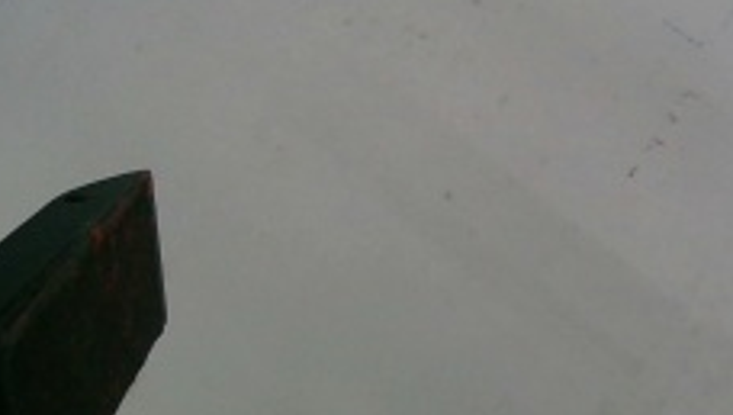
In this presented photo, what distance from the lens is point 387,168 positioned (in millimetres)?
238

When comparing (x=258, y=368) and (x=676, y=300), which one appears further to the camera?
(x=258, y=368)

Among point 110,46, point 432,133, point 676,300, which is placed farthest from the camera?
point 110,46

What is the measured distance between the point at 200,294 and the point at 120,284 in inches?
6.49

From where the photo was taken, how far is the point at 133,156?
0.844 feet

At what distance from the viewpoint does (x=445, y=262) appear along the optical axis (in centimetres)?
23.2

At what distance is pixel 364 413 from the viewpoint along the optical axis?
23.2cm

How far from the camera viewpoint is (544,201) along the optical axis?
227 millimetres

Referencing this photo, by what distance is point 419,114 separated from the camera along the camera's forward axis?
0.781 ft

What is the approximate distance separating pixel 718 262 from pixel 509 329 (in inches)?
2.69

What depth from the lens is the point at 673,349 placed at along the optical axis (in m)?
0.215

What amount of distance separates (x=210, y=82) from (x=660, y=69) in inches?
6.15

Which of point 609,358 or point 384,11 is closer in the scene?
point 609,358

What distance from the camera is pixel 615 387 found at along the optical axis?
0.715 ft

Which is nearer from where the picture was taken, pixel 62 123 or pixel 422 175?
pixel 422 175

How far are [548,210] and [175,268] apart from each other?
130 mm

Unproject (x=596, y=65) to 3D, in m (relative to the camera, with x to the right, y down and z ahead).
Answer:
(0.077, -0.047, 0.228)

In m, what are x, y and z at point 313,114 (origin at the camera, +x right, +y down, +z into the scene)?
(-0.018, -0.033, 0.245)

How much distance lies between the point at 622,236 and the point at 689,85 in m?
0.054

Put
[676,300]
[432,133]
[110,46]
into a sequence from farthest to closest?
[110,46], [432,133], [676,300]

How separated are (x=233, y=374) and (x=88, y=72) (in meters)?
0.125

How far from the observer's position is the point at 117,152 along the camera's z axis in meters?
0.259

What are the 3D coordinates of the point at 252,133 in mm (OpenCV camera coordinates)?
(-40, -27, 249)
